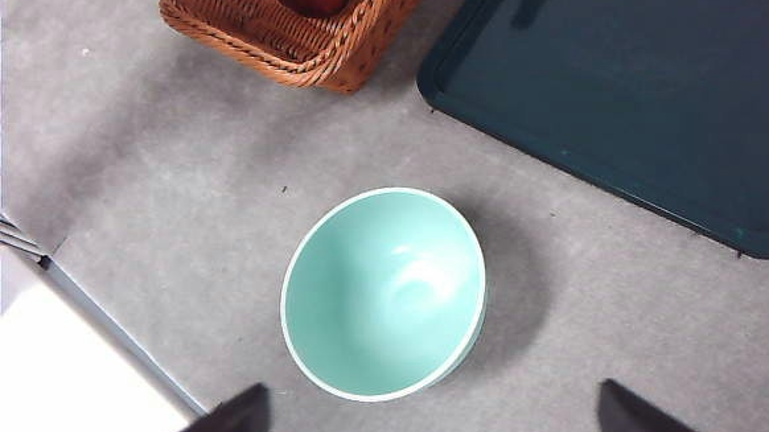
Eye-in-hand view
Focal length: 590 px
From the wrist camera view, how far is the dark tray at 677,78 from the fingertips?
31.1 cm
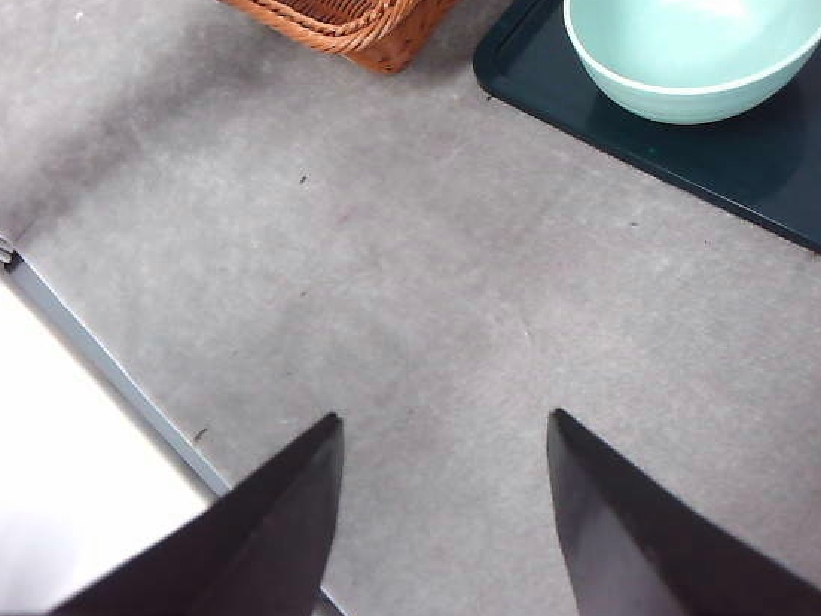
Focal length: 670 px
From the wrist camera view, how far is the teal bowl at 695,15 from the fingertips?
32.2 cm
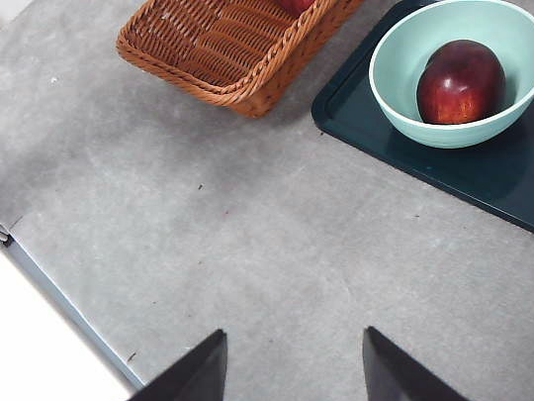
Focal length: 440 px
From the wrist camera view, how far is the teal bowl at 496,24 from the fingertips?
31.5 cm
